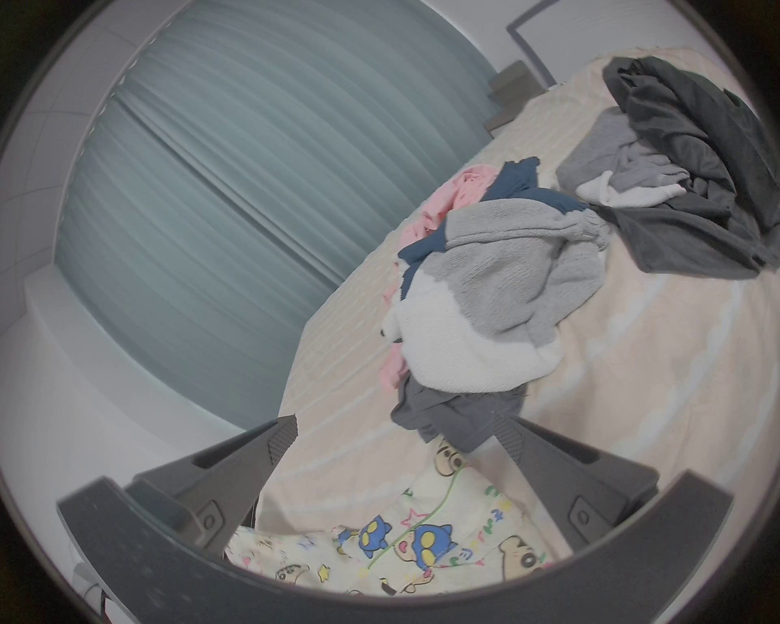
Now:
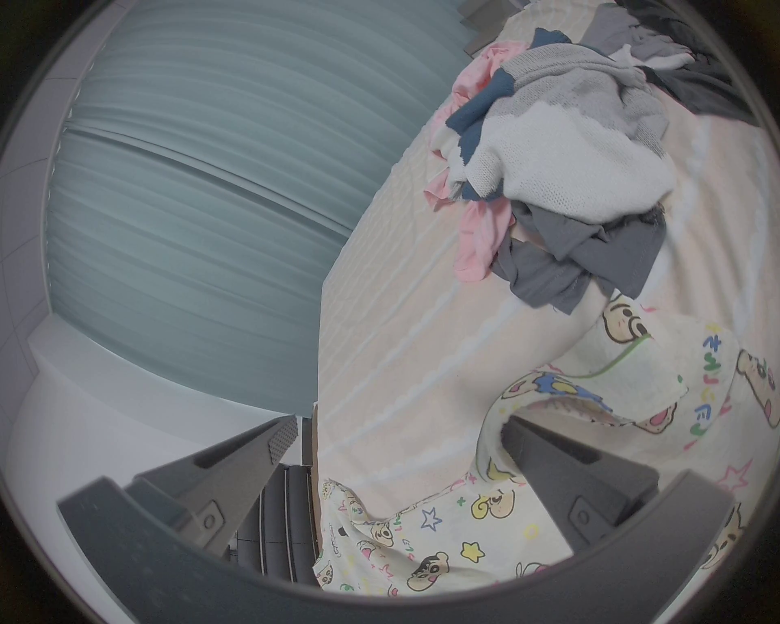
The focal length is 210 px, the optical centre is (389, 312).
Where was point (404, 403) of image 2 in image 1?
[324, 461]
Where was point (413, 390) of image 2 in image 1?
[332, 453]
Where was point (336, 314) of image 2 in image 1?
[306, 362]
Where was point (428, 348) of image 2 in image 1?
[349, 426]
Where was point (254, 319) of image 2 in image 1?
[238, 337]
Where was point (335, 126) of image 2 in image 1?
[347, 181]
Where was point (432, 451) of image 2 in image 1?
[330, 500]
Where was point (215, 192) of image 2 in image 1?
[229, 215]
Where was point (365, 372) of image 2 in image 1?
[310, 425]
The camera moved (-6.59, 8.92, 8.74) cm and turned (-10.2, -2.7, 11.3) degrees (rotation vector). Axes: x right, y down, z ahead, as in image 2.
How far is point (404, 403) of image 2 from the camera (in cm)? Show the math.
Match in image 1: (324, 461)
Lens distortion: too large to triangulate
Depth by eye ≈ 25.4 cm
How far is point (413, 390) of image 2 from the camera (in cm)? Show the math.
Match in image 1: (332, 453)
Lens distortion: too large to triangulate
Depth by eye ≈ 25.0 cm
